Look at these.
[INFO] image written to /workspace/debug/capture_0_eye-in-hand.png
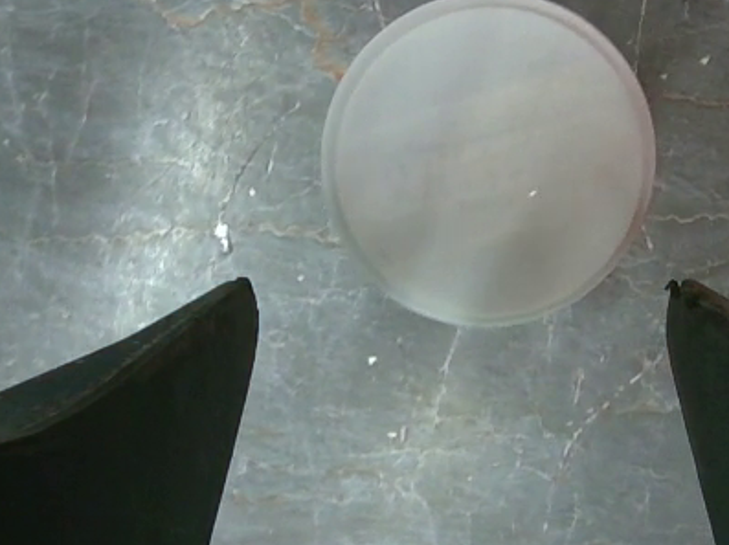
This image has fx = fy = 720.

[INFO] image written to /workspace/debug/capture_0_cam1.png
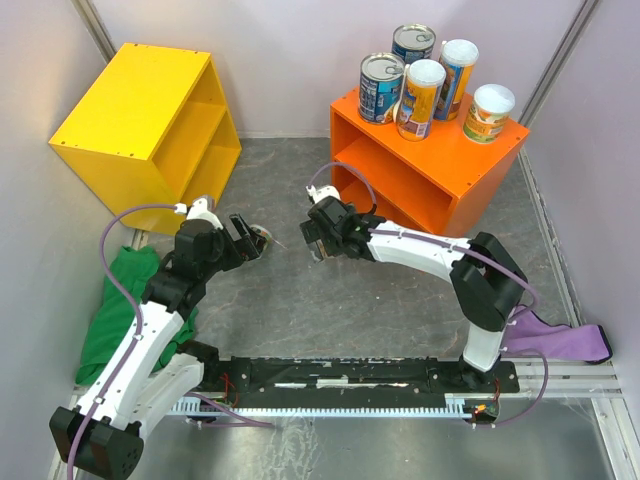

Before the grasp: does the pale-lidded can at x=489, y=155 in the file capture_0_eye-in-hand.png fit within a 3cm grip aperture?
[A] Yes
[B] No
[B] No
